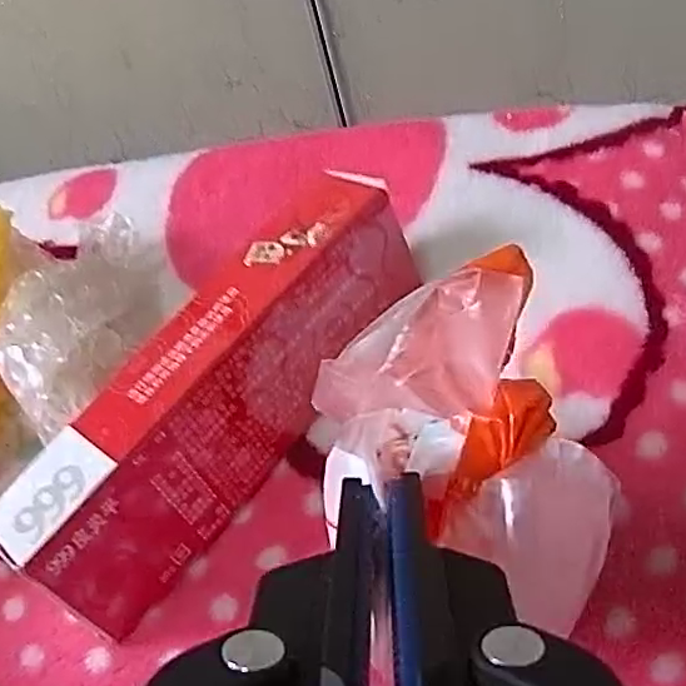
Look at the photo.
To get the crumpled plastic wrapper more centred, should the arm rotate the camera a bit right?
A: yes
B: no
A
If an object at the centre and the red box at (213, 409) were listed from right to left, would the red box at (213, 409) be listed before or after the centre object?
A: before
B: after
B
